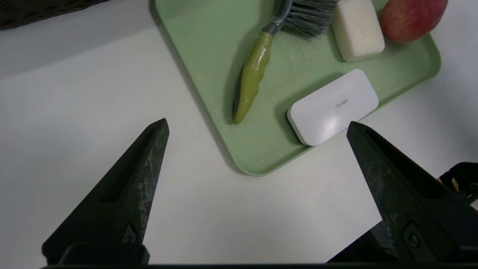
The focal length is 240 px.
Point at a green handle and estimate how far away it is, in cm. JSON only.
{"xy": [258, 61], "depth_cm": 28.6}
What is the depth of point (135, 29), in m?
0.288
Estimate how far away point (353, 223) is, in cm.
32.8
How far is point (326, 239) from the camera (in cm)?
31.6
